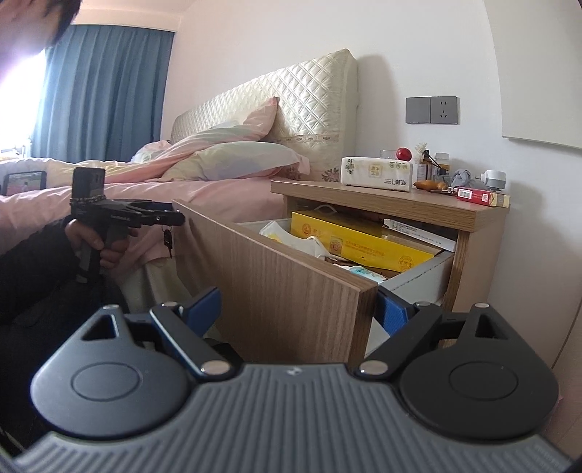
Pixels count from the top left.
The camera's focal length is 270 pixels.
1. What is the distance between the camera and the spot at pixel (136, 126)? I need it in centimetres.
Somewhere near 260 cm.
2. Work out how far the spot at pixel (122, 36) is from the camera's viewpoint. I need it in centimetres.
That's 209 cm.
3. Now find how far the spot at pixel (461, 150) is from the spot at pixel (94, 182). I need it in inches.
That's roughly 33 in.
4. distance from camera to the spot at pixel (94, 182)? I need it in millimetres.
Close to 314 mm.
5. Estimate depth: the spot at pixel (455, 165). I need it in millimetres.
I'd estimate 656 mm.
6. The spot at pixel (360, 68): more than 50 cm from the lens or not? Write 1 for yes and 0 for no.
1
